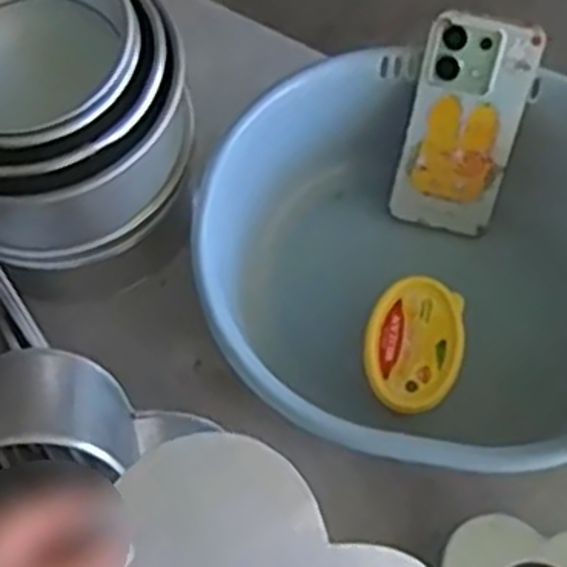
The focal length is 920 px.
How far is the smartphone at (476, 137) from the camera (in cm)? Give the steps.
Edge pixels: (490, 17), (446, 230)
Physical size across the view: about 15.7 cm
Size in pixels = sqrt((490 - 446)^2 + (230 - 17)^2) = 217 px
Depth = focal length * physical size / size in pixels = 920 * 15.7 / 217 = 66.6 cm
